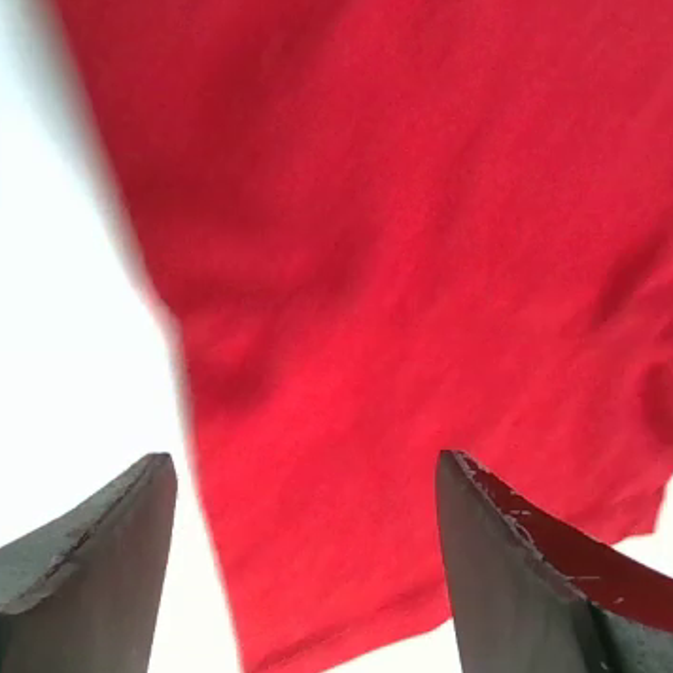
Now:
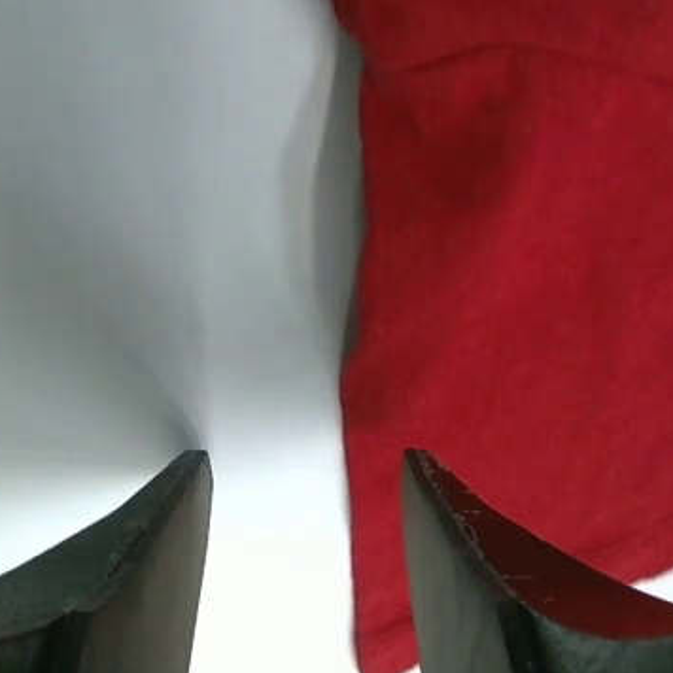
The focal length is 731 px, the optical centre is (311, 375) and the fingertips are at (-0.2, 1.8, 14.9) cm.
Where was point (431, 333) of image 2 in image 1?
[251, 470]
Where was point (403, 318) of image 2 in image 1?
[228, 463]
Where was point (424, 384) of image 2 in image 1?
[254, 500]
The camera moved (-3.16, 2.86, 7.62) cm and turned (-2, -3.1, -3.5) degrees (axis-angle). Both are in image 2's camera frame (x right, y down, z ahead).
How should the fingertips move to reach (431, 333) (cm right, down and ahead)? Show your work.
Same point in image 1: (251, 470)
Lens distortion: small
With the camera's turn undone = (251, 470) rotated by (2, 3.1, 3.5) degrees = (286, 441)
Parallax in x = 286 - 431 = -145 px
Pixels from centre = 286 - 311 = -25 px
Depth = (focal length * move right - pixels from centre * move ahead) / parallax = (731 * (-3.16) - (-25) * 7.62) / (-145) = (-2309.96 - (-190.5)) / (-145) = -2119.46 / (-145) = 14.6 cm
Right of the camera = (x - centre x) * depth / focal length = (431 - 311) * 14.6 / 731 = 2.4 cm
Down from the camera = (y - centre y) * depth / focal length = (333 - 375) * 14.6 / 731 = -0.8 cm
From the fingertips = (right, down, depth) - fingertips = (2.4, -0.8, 14.6) - (-0.2, 1.8, 14.9) = (2.6, -2.6, -0.3) cm
Would closing now pinch that exact spot? no
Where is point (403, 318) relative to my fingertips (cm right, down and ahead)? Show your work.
Same point in image 1: (228, 463)
Lens distortion: small
With the camera's turn undone = (228, 463) rotated by (2, 3.1, 3.5) degrees = (264, 433)
Parallax in x = 264 - 403 = -139 px
Pixels from centre = 264 - 311 = -47 px
Depth = (focal length * move right - pixels from centre * move ahead) / parallax = (731 * (-3.16) - (-47) * 7.62) / (-139) = (-2309.96 - (-358.14)) / (-139) = -1951.82 / (-139) = 14.0 cm
Right of the camera = (x - centre x) * depth / focal length = (403 - 311) * 14.0 / 731 = 1.8 cm
Down from the camera = (y - centre y) * depth / focal length = (318 - 375) * 14.0 / 731 = -1.1 cm
From the fingertips = (right, down, depth) - fingertips = (1.8, -1.1, 14.0) - (-0.2, 1.8, 14.9) = (2.0, -2.9, -0.9) cm
Would closing now pinch that exact spot? no
